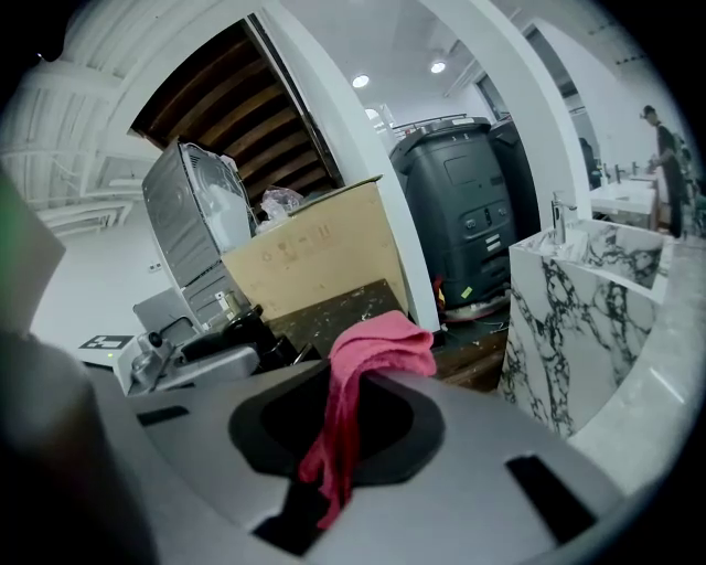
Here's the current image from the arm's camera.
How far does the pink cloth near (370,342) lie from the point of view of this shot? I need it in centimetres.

roughly 10.1 centimetres

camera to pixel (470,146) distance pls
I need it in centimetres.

roughly 53.9 centimetres

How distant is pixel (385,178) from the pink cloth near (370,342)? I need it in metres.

roughly 0.633 metres

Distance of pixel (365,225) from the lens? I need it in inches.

roughly 16.3 inches

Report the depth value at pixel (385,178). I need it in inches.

roughly 21.7 inches

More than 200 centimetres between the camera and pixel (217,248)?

no

